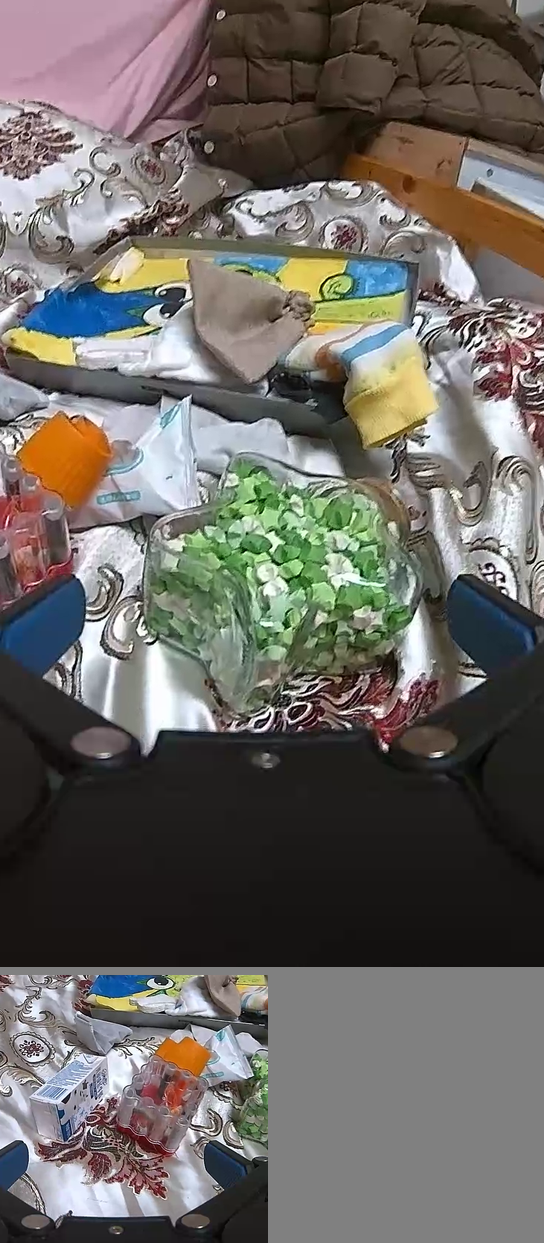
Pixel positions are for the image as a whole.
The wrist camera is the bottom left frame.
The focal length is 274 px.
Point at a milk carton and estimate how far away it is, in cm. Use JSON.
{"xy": [69, 1095], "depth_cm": 28.0}
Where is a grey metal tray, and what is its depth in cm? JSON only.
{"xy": [142, 1019], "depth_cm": 46.1}
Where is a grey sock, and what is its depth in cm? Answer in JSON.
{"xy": [98, 1033], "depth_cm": 40.1}
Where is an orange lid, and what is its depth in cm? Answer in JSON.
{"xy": [184, 1055], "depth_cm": 31.5}
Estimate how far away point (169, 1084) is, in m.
0.299
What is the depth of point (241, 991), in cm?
46.2
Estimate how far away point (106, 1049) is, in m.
0.394
